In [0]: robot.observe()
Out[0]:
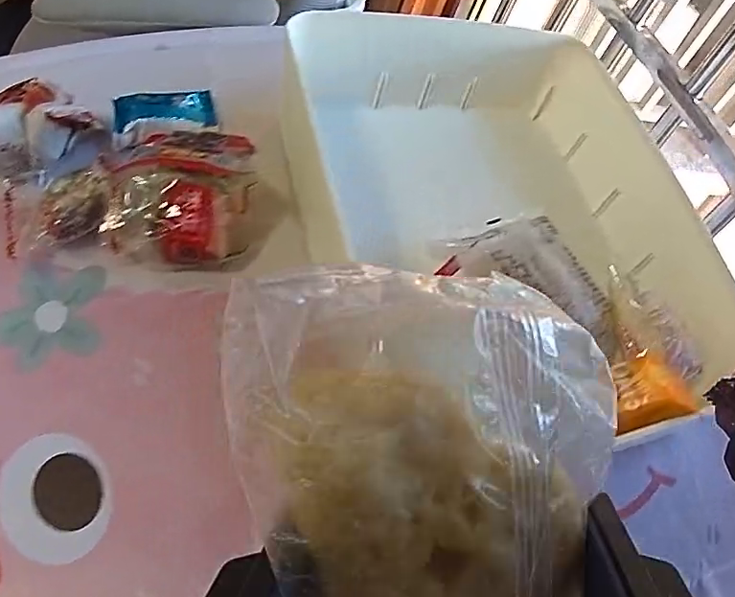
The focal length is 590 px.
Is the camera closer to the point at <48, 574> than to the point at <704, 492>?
Yes

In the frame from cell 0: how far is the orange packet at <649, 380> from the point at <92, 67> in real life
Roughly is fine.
Around 0.46 m

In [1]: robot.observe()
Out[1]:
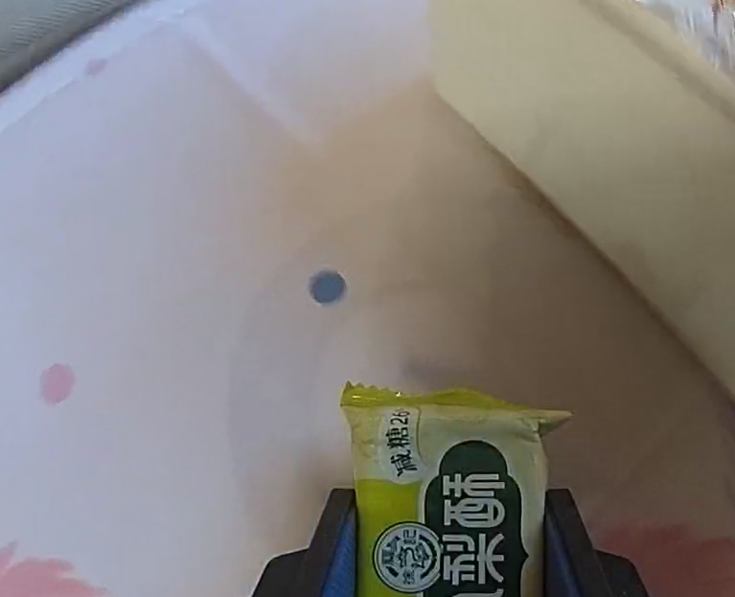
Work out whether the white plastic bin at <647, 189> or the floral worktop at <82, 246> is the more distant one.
The floral worktop

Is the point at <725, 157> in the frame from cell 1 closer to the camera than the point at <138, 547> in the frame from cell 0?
Yes

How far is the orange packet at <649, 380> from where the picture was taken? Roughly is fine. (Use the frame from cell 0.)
Around 0.27 m

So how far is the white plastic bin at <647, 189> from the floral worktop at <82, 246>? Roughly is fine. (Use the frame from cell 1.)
Around 0.17 m

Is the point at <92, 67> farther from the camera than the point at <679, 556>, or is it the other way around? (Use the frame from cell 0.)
The point at <92, 67>

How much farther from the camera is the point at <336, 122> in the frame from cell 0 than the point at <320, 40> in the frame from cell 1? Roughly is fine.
0.21 m

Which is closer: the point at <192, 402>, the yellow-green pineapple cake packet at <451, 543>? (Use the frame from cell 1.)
The yellow-green pineapple cake packet at <451, 543>

